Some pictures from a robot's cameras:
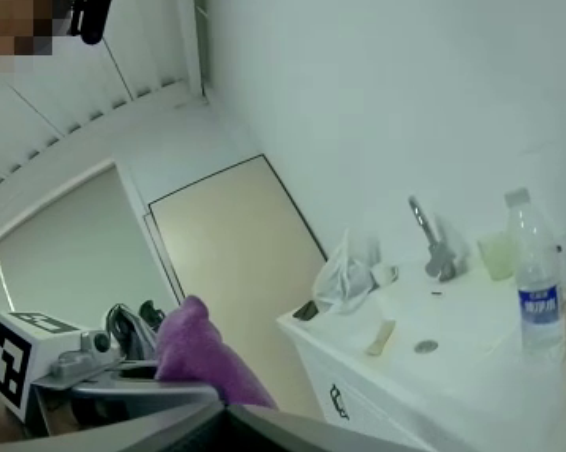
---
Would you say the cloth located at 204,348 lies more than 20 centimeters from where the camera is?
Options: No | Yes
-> No
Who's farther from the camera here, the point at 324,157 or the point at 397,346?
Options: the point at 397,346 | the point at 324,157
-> the point at 324,157
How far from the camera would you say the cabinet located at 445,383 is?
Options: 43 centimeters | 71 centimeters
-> 43 centimeters
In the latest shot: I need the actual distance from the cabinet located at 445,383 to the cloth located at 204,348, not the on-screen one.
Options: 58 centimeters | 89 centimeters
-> 58 centimeters
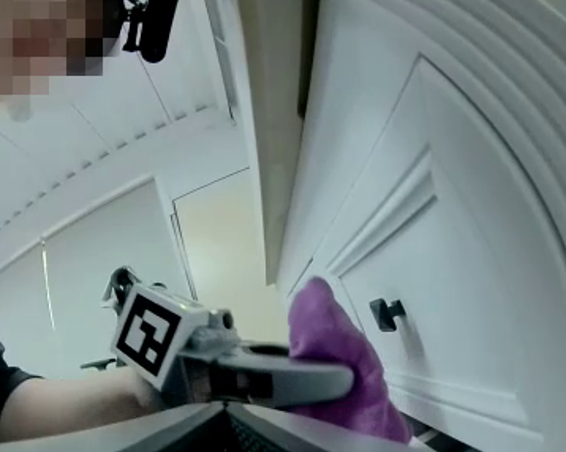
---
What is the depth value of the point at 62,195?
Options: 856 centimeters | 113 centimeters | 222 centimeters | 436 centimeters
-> 222 centimeters
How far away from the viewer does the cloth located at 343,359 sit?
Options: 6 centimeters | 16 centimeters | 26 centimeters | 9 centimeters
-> 16 centimeters
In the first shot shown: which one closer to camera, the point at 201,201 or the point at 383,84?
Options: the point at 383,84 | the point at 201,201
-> the point at 383,84
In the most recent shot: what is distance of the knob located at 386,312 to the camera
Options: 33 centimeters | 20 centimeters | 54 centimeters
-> 20 centimeters
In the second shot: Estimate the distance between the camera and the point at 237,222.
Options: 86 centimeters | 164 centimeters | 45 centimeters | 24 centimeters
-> 164 centimeters
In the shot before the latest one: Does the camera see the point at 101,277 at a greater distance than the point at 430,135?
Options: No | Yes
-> Yes
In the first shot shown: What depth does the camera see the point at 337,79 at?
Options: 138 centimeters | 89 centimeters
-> 89 centimeters
